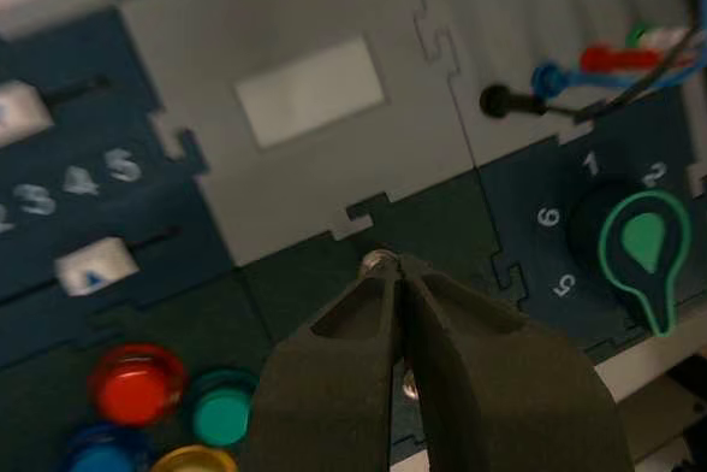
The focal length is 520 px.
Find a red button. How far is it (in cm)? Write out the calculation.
Pixel: (137, 381)
Edge pixels: (90, 385), (183, 385)
Apparent span = 183 - 90 = 93 px
Real span ≈ 3.1 cm
Depth = focal length * real span / apparent span = 520 * 3.1 / 93 = 17.3 cm
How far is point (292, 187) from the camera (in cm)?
19.2
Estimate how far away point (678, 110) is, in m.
0.22
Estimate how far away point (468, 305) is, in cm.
10.2
